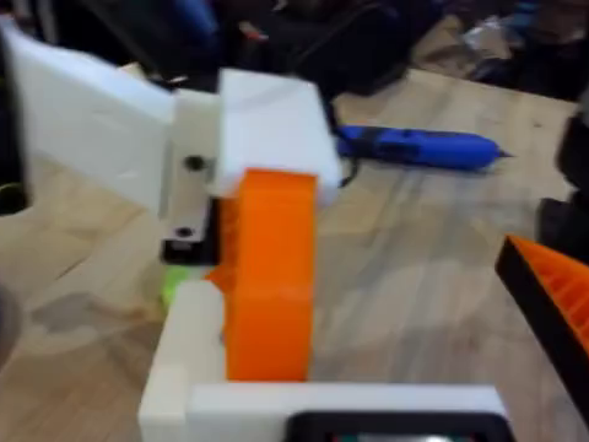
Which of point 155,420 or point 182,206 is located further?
point 182,206

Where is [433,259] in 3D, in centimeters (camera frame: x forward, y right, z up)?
(43.5, 13.6, -3.8)

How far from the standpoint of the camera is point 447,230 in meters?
0.476

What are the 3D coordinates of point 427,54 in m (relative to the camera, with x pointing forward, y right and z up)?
(1.474, 0.438, 0.546)

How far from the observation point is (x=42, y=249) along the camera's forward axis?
40.9 centimetres

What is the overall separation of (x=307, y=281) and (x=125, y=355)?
26.1 cm

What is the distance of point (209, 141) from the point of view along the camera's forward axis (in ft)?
0.624

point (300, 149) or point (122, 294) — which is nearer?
point (300, 149)

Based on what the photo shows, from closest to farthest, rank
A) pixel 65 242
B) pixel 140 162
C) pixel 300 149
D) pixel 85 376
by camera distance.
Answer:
pixel 300 149, pixel 140 162, pixel 85 376, pixel 65 242

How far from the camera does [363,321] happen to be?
367 mm

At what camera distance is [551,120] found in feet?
2.438

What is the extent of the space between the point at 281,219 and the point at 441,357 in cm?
27.2

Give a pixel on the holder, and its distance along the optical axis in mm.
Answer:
[182, 356], 124 mm

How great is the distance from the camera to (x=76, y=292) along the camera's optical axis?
371 millimetres

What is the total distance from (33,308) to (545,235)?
48.4 centimetres

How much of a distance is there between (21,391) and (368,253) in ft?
0.991

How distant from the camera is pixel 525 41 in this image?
175.5 centimetres

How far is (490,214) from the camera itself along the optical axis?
0.508 metres
